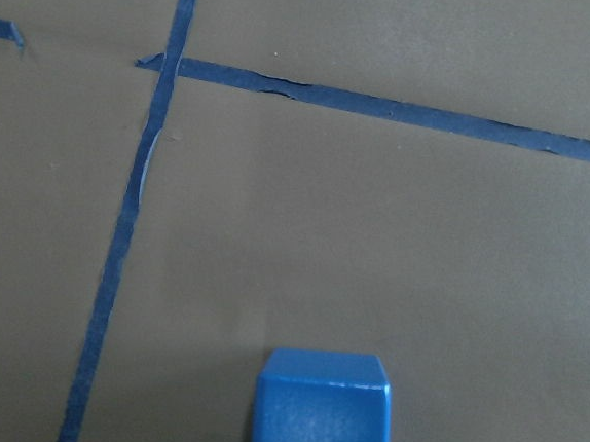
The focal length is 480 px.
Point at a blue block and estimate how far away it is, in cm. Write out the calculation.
Location: (320, 398)
Edge pixels: (256, 397), (390, 397)
Size in pixels = 390 - 256 = 134 px
Actual size ≈ 4.9 cm
Distance from the camera = focal length × actual size / size in pixels = 480 × 4.9 / 134 = 17.6 cm
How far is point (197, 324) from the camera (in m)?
0.228
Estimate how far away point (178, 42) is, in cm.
24.2
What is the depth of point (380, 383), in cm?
17.5
